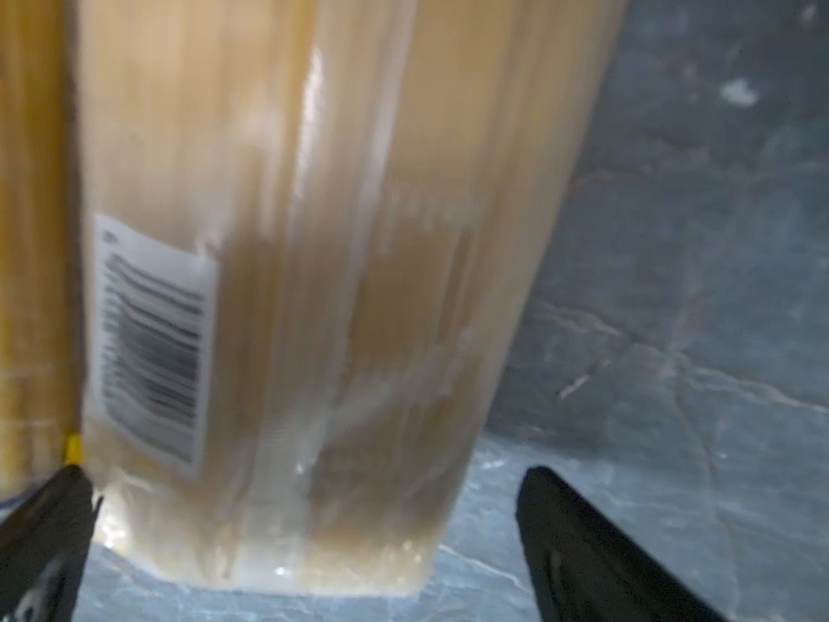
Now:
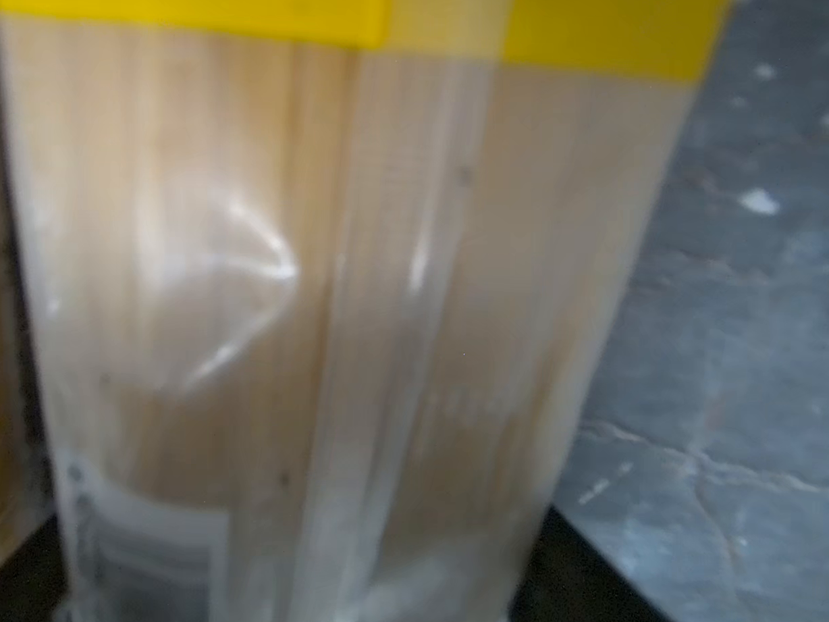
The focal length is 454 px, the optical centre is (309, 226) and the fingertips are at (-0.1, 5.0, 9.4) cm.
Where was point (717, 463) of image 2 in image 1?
[696, 366]
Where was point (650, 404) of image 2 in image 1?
[630, 297]
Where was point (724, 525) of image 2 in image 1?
[704, 435]
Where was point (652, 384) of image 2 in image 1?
[632, 276]
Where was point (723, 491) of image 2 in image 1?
[702, 397]
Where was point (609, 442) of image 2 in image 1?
[590, 334]
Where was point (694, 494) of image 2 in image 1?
[673, 397]
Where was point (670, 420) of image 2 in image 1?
[649, 316]
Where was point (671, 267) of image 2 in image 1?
[652, 155]
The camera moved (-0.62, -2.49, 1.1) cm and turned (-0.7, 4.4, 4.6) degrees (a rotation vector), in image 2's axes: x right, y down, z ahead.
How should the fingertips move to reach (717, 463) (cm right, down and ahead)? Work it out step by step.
In image 1: (696, 366)
Lens distortion: small
Corrected for the turn = (696, 366) rotated by (0.7, -4.4, -4.6) degrees = (647, 324)
Parallax in y = 324 - 463 = -139 px
Pixels from centre = 324 - 226 = 98 px
Depth = (focal length * move down - pixels from centre * move ahead) / parallax = (454 * (-2.49) - 98 * 1.1) / (-139) = (-1130.46 - 107.8) / (-139) = -1238.26 / (-139) = 8.9 cm
Right of the camera: about 8.1 cm
Down from the camera: about 4.4 cm
Offset = (right, down, depth) - fingertips = (8.1, 4.4, 8.9) - (-0.1, 5.0, 9.4) = (8.2, -0.6, -0.5) cm
Between the fingers? no
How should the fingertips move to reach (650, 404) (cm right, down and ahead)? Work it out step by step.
In image 1: (630, 297)
Lens distortion: small
Corrected for the turn = (630, 297) rotated by (0.7, -4.4, -4.6) degrees = (584, 265)
Parallax in y = 265 - 404 = -139 px
Pixels from centre = 265 - 226 = 39 px
Depth = (focal length * move down - pixels from centre * move ahead) / parallax = (454 * (-2.49) - 39 * 1.1) / (-139) = (-1130.46 - 42.9) / (-139) = -1173.36 / (-139) = 8.4 cm
Right of the camera: about 6.4 cm
Down from the camera: about 3.1 cm
Offset = (right, down, depth) - fingertips = (6.4, 3.1, 8.4) - (-0.1, 5.0, 9.4) = (6.5, -1.9, -1.0) cm
Between the fingers? no
